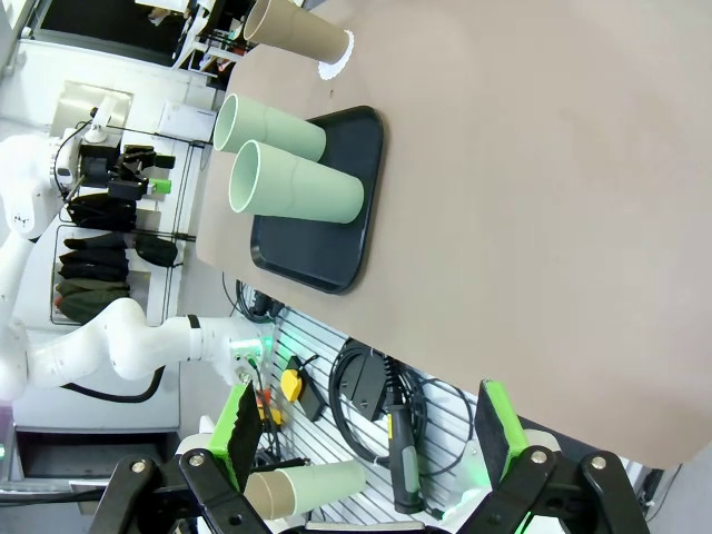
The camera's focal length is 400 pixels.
**Question:** Would point (170,125) be farther from the viewpoint than point (313,120)? (Y/N)
**Answer:** Y

**Question:** Find the real distance, not the image one, between point (531,91) and the spare cup near (306,487).
**Answer:** 26 inches

**Question:** What's the range from the camera to point (531,91)?
**Answer:** 14 inches

**Question:** Who's farther from the camera here, the spare cup near (306,487) or point (135,46)?
**Answer:** point (135,46)

